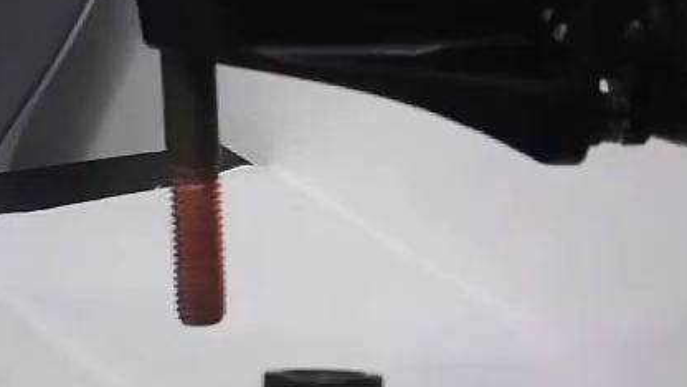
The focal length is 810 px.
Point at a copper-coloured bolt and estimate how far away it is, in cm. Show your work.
Position in the image: (190, 96)
Edge pixels: (187, 57), (204, 324)
Size in pixels = sqrt((204 - 187)^2 + (324 - 57)^2) = 268 px
Actual size ≈ 4.5 cm
Distance from the camera = focal length * actual size / size in pixels = 810 * 4.5 / 268 = 13.6 cm
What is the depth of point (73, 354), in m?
0.51
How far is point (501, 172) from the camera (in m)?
0.75
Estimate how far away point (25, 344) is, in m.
0.51
